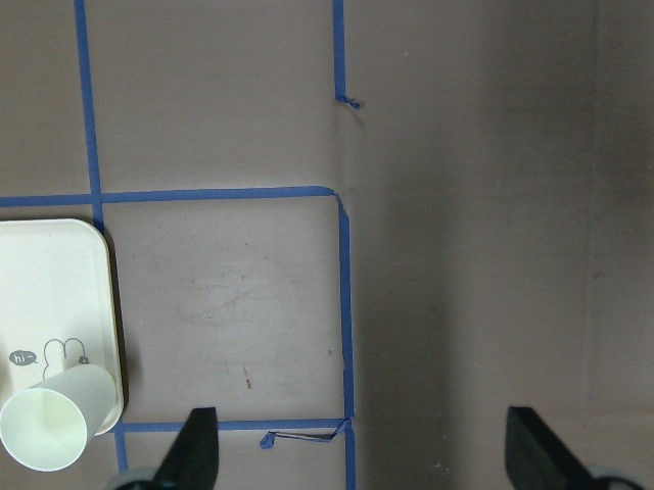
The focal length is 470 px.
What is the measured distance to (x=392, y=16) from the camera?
0.435m

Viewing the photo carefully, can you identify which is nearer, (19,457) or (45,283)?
(19,457)

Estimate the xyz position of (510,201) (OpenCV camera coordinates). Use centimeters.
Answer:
(17.4, -4.4, 45.5)

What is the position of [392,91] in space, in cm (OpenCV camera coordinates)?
(5.9, -14.6, 44.3)

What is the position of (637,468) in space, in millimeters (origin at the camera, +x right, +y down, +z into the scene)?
(320, 230, 490)

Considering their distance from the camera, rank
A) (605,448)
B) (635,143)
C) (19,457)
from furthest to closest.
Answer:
(605,448), (635,143), (19,457)

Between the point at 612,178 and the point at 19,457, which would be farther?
the point at 612,178

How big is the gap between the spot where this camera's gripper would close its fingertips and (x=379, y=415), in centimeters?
34.9

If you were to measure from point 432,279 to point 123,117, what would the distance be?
13.24 inches

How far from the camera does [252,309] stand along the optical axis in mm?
474

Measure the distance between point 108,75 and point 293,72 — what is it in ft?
0.573

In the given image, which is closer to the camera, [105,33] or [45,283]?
[105,33]

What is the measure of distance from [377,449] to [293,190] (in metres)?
0.281

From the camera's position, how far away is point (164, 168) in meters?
0.457

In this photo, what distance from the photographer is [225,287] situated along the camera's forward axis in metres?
0.472

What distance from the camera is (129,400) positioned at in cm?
49.1

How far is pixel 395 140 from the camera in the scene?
45.0 cm

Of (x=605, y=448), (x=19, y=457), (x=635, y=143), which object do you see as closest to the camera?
(x=19, y=457)

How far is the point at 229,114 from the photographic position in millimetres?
449

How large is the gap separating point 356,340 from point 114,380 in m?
0.249

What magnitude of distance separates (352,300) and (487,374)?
157mm

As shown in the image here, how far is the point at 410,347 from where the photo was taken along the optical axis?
1.565 ft

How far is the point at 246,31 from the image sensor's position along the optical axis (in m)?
0.438

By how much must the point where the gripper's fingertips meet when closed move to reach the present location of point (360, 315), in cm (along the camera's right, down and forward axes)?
(1.8, 1.2, 31.3)

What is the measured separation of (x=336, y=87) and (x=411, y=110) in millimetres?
73

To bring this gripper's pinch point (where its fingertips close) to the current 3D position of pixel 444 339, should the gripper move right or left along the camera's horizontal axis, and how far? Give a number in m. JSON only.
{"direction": "right", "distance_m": 0.102}

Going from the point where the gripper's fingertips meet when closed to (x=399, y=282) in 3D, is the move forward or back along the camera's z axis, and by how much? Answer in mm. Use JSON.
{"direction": "forward", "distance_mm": 308}
